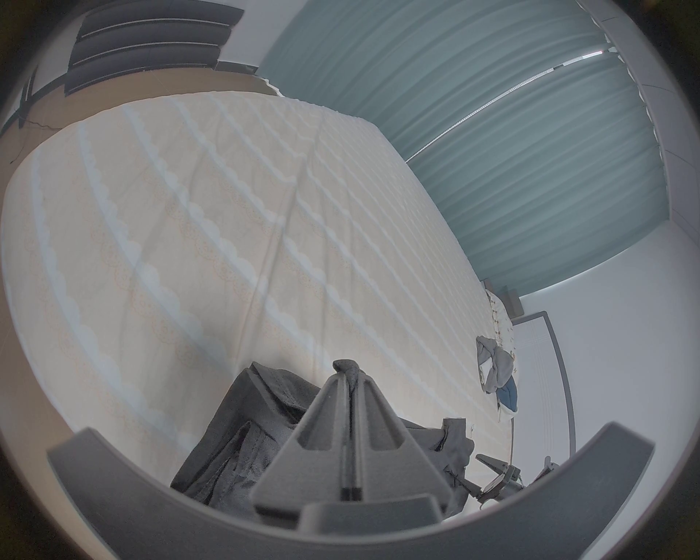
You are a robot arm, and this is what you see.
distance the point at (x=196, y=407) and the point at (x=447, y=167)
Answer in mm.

1697 millimeters.

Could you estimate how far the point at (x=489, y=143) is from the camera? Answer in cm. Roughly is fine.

98 centimeters.

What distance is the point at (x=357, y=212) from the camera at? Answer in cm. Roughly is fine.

38 centimeters.

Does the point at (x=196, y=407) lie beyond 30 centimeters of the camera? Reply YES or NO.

NO.

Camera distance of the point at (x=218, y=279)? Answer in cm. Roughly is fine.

16 centimeters.

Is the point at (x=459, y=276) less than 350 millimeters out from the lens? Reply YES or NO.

NO.

